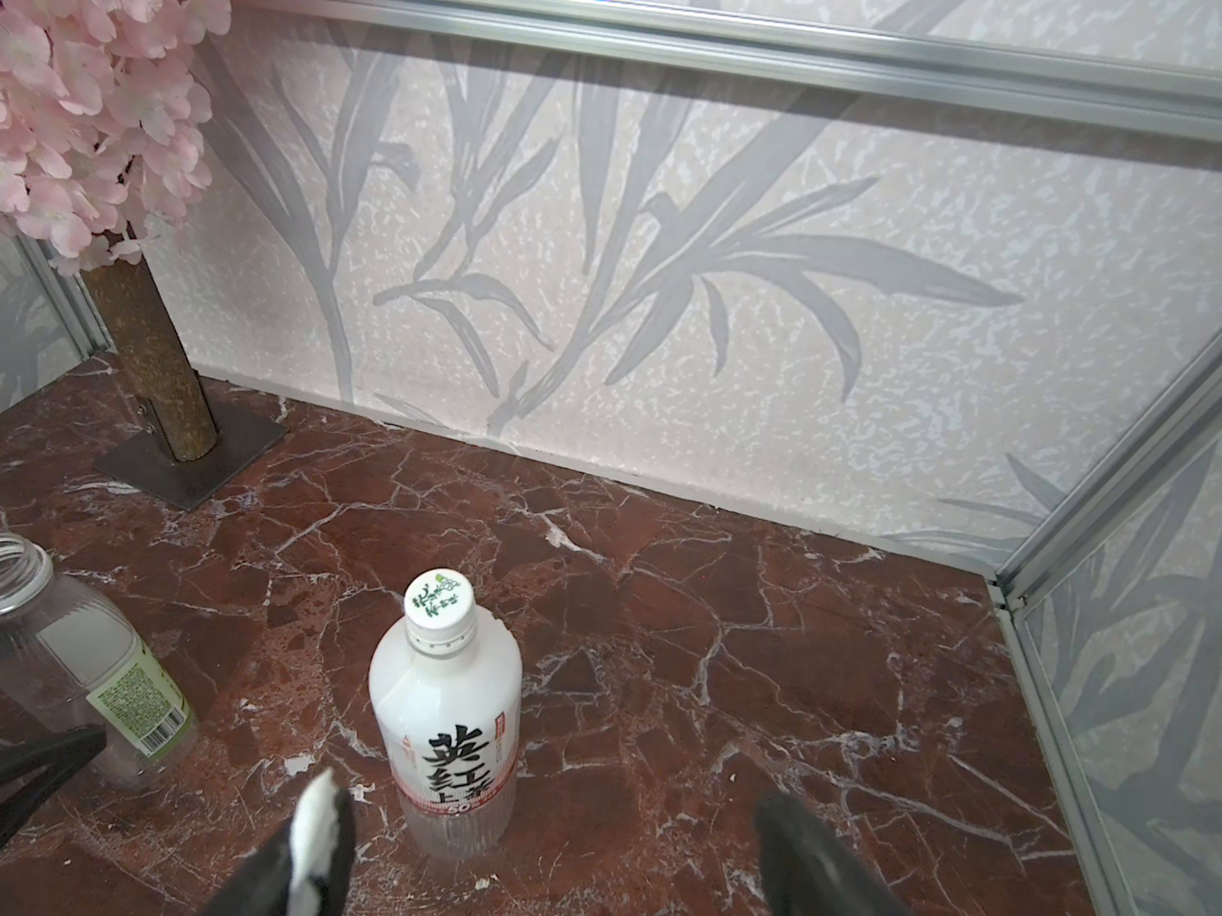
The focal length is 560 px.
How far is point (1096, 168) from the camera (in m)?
0.40
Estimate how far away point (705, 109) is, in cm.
43.9
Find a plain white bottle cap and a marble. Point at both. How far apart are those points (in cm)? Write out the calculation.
Plain white bottle cap: pixel (438, 602), depth ≈ 23.8 cm
Marble: pixel (745, 656), depth ≈ 49.7 cm
Gap in the image plane ≈ 24.1 cm
Depth gap = 49.7 - 23.8 = 25.9 cm
Straight-line distance = √(gap in the image plane² + depth gap²) = √(24.1² + 25.9²) = 35.4 cm
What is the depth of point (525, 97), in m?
0.47
